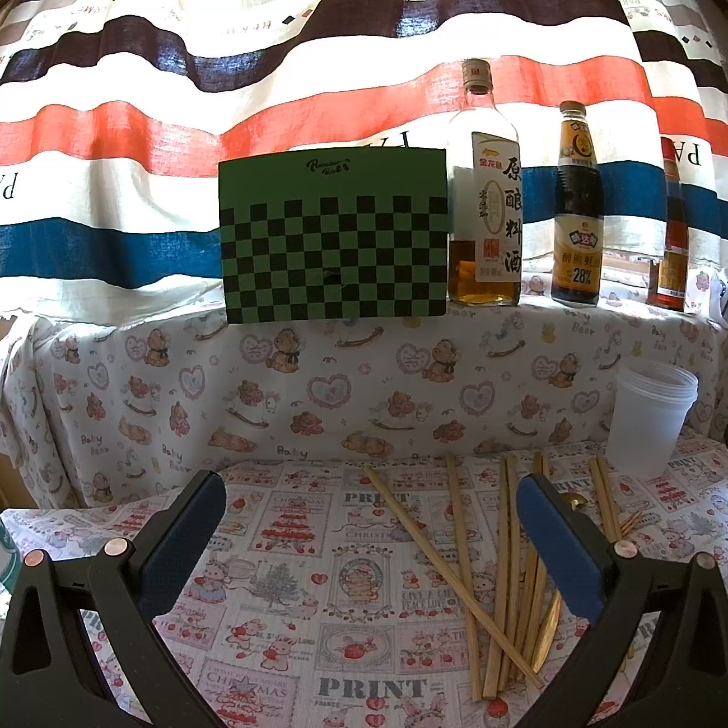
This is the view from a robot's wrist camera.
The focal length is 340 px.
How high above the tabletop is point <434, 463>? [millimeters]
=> Roughly 0 millimetres
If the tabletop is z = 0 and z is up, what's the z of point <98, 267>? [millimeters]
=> Roughly 211 millimetres
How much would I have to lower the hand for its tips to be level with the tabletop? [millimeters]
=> Roughly 112 millimetres
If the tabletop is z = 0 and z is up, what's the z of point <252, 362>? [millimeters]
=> Roughly 107 millimetres
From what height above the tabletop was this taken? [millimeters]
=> Roughly 187 millimetres
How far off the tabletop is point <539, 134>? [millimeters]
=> Roughly 344 millimetres
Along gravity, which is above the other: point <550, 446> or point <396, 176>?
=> Point <396, 176>
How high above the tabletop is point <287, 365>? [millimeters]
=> Roughly 103 millimetres
